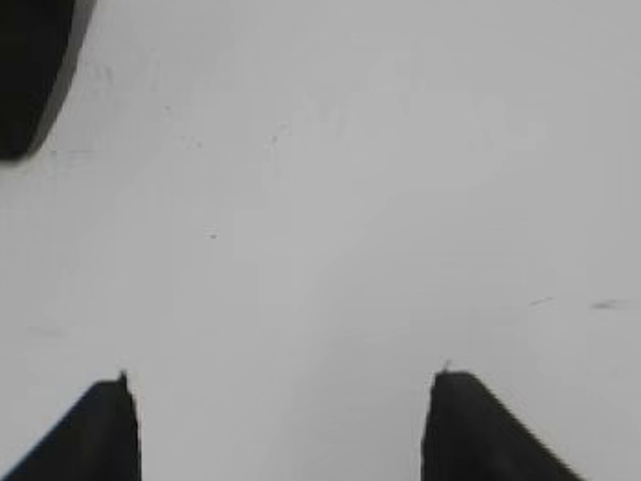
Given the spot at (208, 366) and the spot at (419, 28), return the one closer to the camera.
The spot at (208, 366).
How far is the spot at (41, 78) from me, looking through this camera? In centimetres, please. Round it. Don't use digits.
Forty-three centimetres.
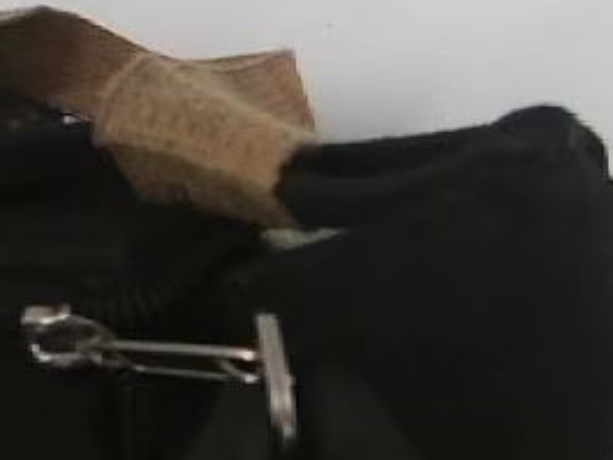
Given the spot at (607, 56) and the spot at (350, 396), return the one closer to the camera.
The spot at (350, 396).
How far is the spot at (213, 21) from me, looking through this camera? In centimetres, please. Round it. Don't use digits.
Thirty-eight centimetres.
